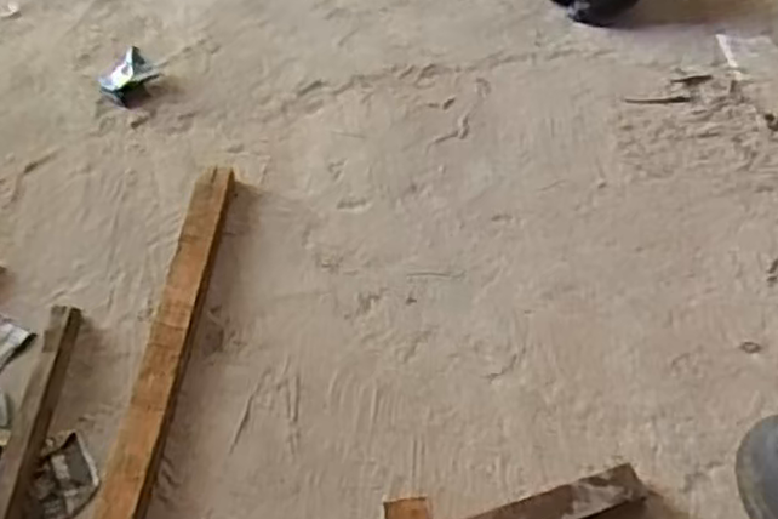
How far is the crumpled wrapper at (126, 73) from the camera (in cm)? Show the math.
Edge pixels: (146, 57), (108, 98)
Real span ≈ 7.7 cm
Span in the image = √((146 - 108)² + (98 - 57)²) = 56 px
Focal length ≈ 840 px
Distance from the camera = focal length · real span / span in the image = 840 · 7.7 / 56 = 115.5 cm
